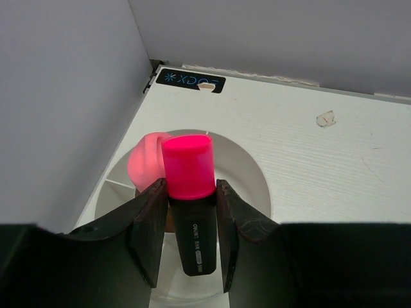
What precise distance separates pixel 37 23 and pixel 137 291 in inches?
10.90

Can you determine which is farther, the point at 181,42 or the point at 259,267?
the point at 181,42

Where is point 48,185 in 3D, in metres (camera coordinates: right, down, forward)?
(-0.183, 0.035, 0.303)

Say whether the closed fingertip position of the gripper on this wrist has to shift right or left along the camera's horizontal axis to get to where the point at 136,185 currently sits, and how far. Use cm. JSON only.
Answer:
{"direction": "left", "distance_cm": 3.4}

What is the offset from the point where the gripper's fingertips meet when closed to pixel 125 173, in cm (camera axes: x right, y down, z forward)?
(-6.7, 0.0, 9.4)

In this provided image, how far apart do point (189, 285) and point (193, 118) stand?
22.0 cm

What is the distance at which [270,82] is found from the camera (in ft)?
1.265

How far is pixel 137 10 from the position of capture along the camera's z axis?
38.3 centimetres

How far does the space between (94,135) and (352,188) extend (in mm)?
346

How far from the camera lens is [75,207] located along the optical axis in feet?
1.150

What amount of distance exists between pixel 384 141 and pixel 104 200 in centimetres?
34.0

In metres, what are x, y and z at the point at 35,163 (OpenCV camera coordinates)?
(-0.184, 0.008, 0.279)

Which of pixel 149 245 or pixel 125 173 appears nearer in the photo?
pixel 149 245

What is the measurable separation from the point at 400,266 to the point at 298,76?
41.8 centimetres

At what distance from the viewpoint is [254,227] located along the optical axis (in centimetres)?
7.7

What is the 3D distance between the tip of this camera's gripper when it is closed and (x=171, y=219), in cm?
2.8

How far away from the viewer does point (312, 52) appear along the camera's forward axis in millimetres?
360

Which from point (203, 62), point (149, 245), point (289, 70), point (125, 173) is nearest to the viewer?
point (149, 245)

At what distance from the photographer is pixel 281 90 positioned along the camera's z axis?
0.376m

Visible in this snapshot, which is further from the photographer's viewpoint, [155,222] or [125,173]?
[125,173]

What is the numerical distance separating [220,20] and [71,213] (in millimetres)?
344

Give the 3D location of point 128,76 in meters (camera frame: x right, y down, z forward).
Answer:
(-0.120, -0.133, 0.414)

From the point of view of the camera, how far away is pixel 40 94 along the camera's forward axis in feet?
0.871

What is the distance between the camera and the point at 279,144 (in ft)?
1.093

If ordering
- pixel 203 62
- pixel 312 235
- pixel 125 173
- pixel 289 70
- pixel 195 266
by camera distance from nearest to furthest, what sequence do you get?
1. pixel 312 235
2. pixel 195 266
3. pixel 125 173
4. pixel 289 70
5. pixel 203 62

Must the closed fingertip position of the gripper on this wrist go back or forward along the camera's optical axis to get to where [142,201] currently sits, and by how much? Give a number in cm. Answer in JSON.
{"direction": "back", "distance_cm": 4.4}

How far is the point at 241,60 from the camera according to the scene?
40.9 centimetres
